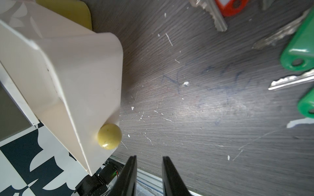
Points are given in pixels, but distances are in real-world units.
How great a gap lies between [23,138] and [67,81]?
76.7 cm

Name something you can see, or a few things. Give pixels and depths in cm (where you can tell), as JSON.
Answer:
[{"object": "cream drawer", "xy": [76, 76], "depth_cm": 7.6}, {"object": "keys", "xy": [300, 51]}]

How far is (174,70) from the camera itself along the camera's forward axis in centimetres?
15.1

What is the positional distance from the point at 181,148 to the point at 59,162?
29.19 inches

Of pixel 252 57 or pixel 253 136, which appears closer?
pixel 252 57

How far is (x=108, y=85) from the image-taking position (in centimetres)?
10.8

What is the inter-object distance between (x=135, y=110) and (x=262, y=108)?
20.2 centimetres

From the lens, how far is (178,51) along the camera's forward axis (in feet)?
0.450

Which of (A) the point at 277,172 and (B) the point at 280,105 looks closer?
(B) the point at 280,105

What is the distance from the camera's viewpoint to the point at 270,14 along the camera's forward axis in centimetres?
8.4

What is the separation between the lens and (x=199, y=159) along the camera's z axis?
19.1cm

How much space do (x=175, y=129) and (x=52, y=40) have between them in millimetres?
186

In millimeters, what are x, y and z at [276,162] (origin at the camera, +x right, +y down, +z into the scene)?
(139, 67, 123)

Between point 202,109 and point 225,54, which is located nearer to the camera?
point 225,54

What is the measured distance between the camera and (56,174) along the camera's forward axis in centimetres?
59.6

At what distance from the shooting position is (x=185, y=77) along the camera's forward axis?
0.478 ft

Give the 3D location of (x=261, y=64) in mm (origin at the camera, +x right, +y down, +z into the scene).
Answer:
(98, -28, 98)

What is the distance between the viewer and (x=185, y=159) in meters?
0.215
